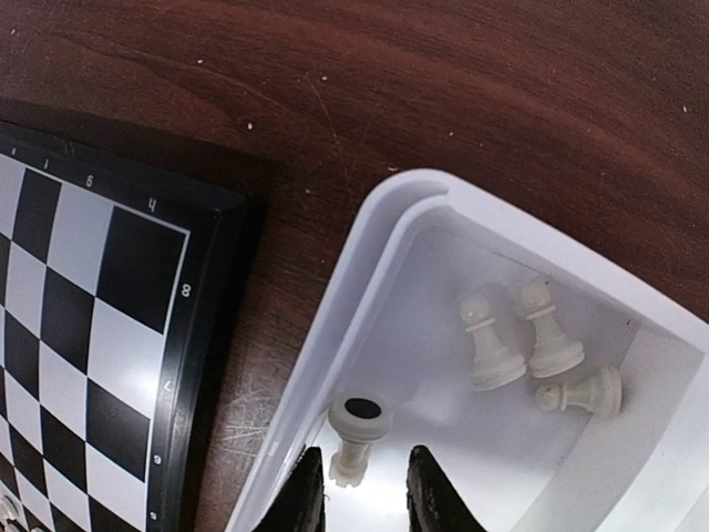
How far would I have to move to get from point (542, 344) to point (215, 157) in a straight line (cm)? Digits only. 11.2
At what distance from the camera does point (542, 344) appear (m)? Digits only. 0.090
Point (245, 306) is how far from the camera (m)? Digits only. 0.113
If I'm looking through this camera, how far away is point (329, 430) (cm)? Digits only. 10.8
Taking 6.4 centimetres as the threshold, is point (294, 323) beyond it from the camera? yes
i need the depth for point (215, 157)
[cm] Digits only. 11.3
